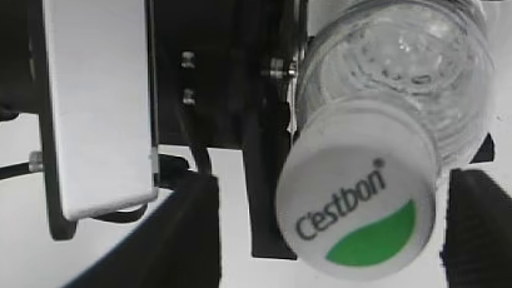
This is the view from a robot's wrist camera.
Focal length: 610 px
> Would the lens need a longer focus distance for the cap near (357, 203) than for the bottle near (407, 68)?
No.
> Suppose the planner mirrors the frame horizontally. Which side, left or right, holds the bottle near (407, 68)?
Left.
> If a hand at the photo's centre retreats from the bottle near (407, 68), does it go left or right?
Left.
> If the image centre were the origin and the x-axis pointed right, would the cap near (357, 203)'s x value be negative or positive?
Positive.
